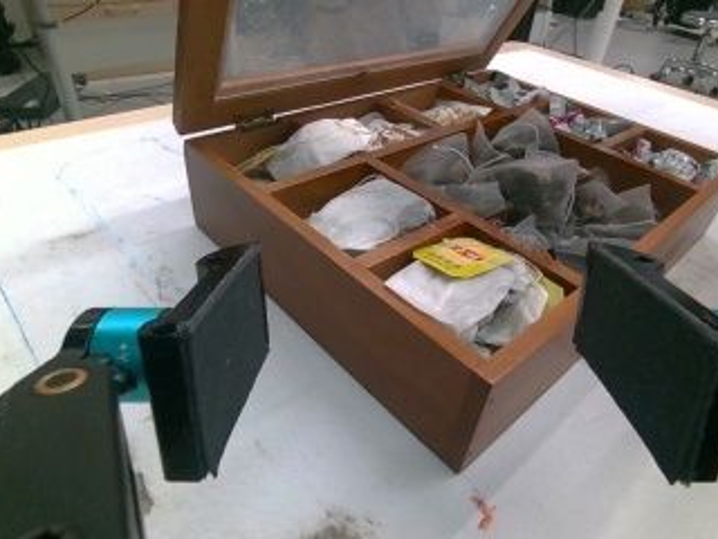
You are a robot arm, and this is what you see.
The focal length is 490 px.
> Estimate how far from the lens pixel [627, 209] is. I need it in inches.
~9.4 inches.
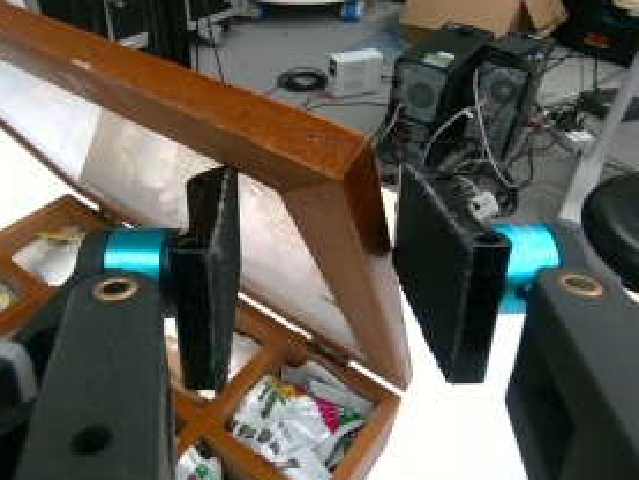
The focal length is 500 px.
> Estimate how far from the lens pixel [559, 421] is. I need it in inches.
~3.0 inches.
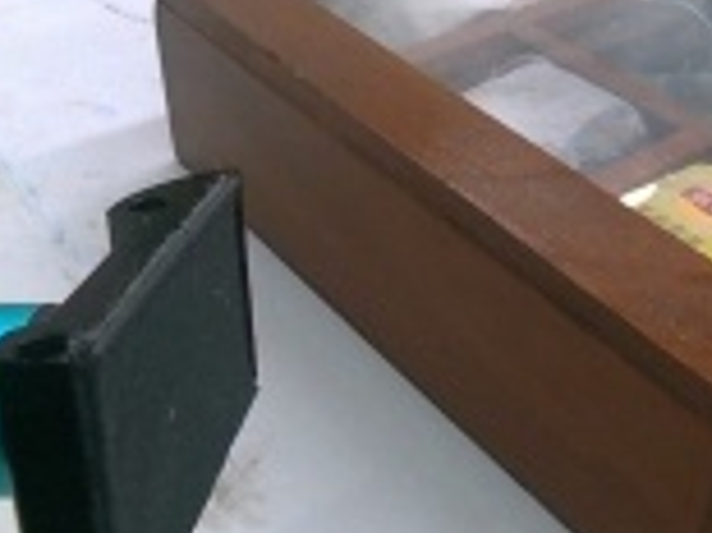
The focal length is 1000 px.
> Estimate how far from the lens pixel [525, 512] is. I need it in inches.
~7.7 inches.
